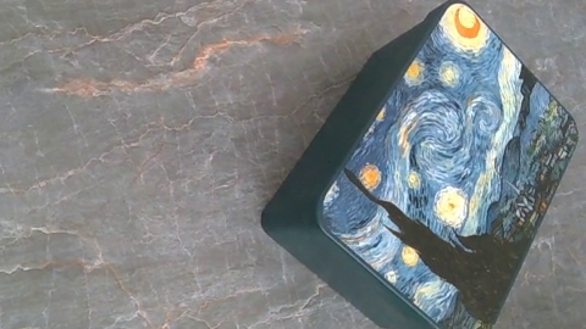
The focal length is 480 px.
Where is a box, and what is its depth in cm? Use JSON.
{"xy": [444, 183], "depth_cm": 26.5}
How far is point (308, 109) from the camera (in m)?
0.33
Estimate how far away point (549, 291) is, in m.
0.38
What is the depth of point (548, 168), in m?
0.29
